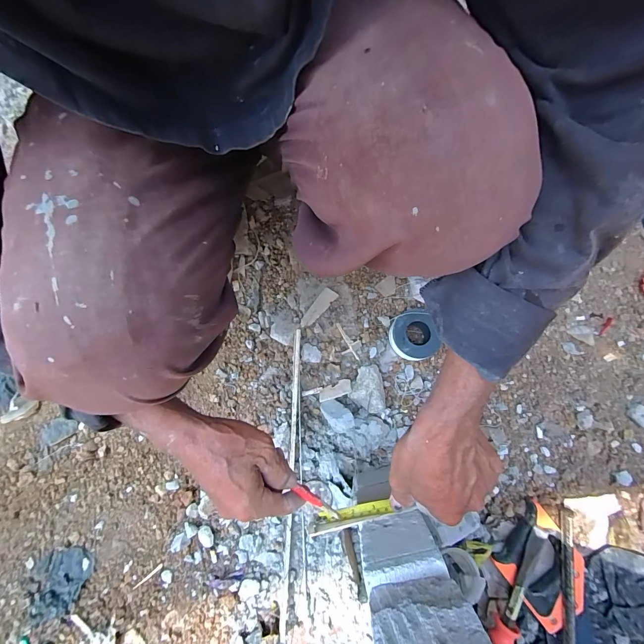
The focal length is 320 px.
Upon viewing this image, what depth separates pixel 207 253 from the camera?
252mm

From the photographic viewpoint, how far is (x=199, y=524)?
0.53m

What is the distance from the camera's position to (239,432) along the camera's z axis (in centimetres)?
31.9

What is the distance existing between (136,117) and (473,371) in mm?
299

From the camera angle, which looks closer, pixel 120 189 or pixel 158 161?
pixel 120 189

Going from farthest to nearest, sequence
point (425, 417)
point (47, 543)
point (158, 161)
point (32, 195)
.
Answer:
point (47, 543) → point (425, 417) → point (158, 161) → point (32, 195)

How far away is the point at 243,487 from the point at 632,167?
352 mm

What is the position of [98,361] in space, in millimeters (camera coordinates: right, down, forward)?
(-127, 23, 184)

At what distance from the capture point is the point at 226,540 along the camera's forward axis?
0.53 m

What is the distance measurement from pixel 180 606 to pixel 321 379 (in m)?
0.42

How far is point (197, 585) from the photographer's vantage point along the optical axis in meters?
0.52

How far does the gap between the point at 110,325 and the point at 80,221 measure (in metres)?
0.07

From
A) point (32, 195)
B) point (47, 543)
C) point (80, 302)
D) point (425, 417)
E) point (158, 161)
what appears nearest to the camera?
point (80, 302)

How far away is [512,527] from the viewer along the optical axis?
1.687 ft

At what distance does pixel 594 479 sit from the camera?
51.8cm

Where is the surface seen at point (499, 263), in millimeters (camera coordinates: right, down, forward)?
(121, -40, 220)

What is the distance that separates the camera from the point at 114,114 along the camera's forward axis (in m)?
0.20

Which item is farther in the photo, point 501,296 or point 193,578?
point 193,578

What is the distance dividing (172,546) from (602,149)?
0.68m

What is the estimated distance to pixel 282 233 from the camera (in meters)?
0.63

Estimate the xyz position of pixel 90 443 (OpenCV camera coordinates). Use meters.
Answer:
(-0.387, 0.204, 0.542)

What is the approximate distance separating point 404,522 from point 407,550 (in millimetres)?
47

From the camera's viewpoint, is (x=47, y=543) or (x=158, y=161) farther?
(x=47, y=543)
